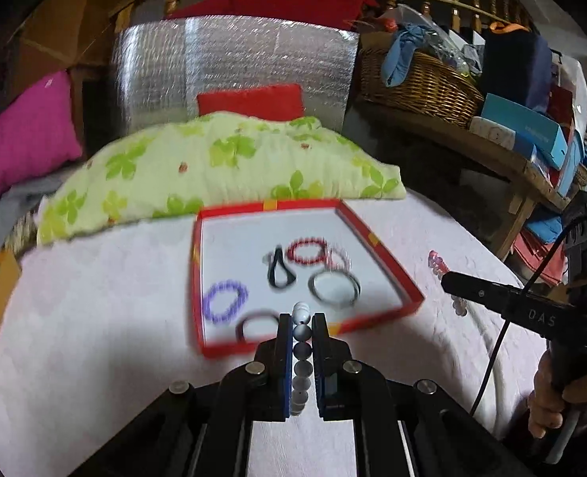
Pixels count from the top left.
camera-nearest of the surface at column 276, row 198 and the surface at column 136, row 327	the surface at column 136, row 327
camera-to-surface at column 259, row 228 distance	39.6cm
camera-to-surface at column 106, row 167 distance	37.0cm
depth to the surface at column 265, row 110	84.4cm
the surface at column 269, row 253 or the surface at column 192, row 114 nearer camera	the surface at column 269, row 253
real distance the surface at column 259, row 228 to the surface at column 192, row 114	74.5cm
